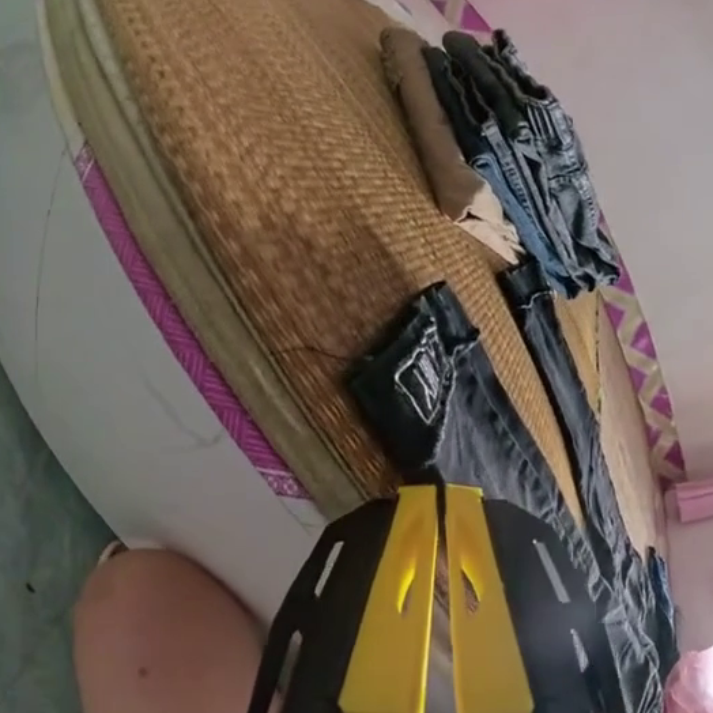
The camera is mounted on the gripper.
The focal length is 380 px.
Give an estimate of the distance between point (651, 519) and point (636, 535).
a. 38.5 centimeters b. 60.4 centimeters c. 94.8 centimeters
b. 60.4 centimeters
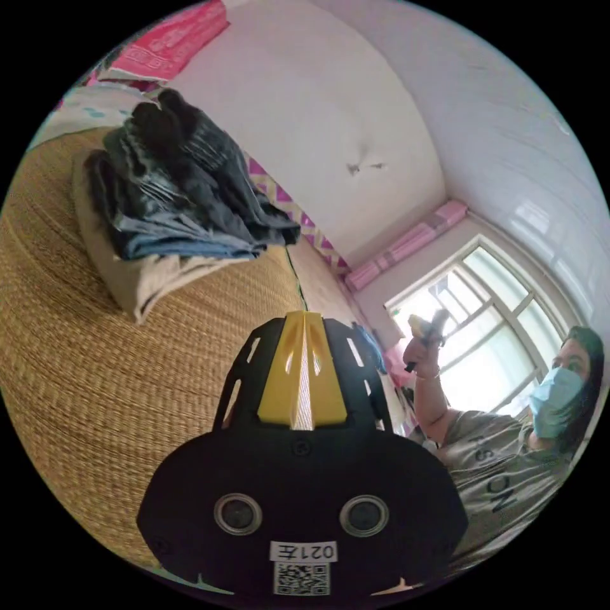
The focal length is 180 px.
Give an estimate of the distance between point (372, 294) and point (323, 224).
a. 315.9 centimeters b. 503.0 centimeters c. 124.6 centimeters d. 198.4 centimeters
c. 124.6 centimeters
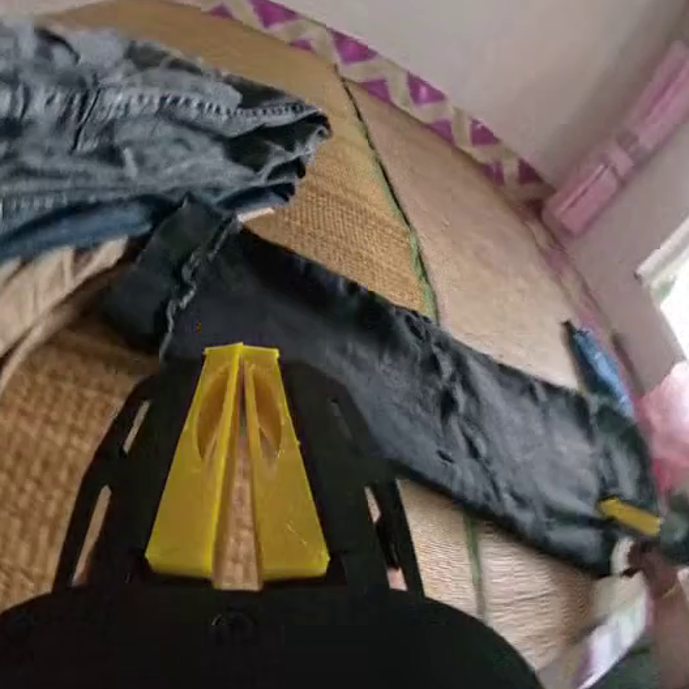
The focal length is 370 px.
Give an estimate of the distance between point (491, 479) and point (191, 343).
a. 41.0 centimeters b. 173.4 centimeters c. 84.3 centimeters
a. 41.0 centimeters
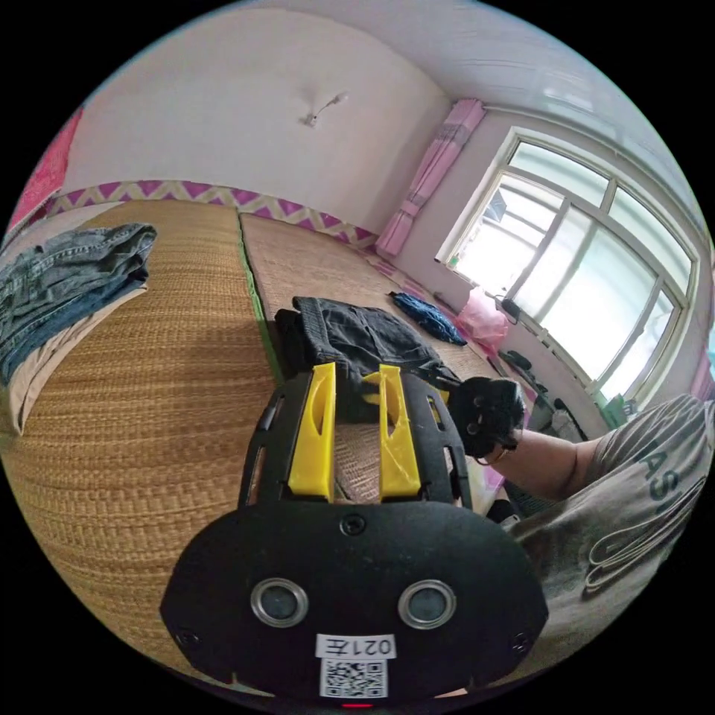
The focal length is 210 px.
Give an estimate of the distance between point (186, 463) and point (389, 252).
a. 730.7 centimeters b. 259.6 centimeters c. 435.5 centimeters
b. 259.6 centimeters
